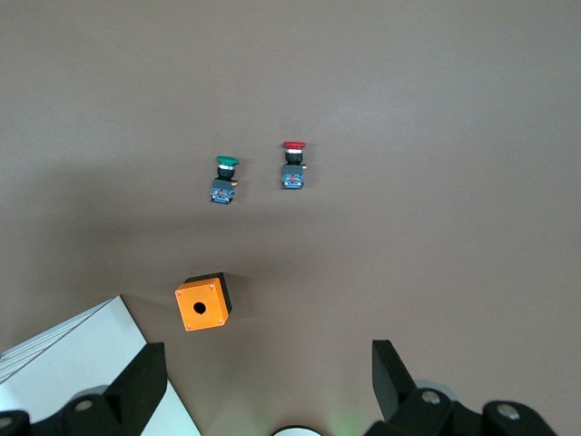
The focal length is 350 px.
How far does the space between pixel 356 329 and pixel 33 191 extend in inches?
25.94

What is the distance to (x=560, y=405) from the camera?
2.198 feet

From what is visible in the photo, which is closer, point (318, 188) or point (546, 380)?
point (318, 188)

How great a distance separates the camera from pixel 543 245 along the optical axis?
61.4 cm

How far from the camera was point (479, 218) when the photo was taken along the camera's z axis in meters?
0.612

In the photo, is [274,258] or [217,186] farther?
[274,258]

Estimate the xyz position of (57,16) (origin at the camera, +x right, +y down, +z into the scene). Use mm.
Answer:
(-397, -342, 588)

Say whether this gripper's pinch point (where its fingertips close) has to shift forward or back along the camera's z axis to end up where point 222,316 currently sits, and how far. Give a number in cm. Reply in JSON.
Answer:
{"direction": "forward", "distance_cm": 44.5}

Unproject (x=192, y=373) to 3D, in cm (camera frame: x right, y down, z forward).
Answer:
(-20.1, 31.1, 70.3)

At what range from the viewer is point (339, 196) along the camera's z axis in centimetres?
61.9

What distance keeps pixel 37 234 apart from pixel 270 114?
1.637 ft

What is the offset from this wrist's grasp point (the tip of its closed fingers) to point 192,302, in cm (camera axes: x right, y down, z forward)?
(-16.1, 8.3, 44.2)

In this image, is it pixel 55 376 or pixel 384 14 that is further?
pixel 384 14

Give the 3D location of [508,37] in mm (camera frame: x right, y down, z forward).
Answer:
(344, -289, 554)

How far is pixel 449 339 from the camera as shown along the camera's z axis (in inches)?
25.89

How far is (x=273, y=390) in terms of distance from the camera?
27.57 inches

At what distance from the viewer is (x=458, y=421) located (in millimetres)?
99

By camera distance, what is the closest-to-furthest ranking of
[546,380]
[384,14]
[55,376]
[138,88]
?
[55,376], [384,14], [138,88], [546,380]

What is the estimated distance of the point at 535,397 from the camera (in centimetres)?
67.0

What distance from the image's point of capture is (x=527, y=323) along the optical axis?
25.32 inches

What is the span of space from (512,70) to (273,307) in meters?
0.575

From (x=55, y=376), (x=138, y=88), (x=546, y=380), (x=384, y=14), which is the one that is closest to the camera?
(x=55, y=376)

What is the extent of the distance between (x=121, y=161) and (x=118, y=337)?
0.314 m

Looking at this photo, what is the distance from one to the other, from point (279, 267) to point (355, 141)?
0.864 feet

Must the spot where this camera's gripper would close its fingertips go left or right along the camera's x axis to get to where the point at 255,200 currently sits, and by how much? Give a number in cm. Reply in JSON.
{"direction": "left", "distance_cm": 5.5}

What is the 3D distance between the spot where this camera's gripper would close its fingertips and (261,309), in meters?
0.519

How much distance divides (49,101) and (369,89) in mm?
560
